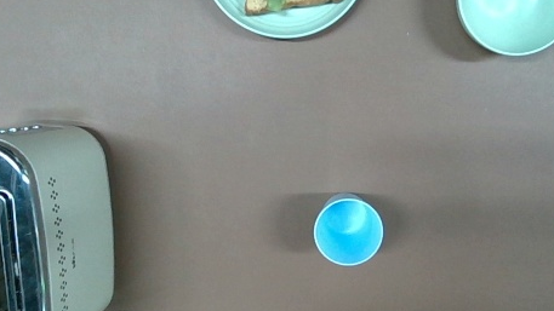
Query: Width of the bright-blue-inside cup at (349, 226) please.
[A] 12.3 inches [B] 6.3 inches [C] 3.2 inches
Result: C
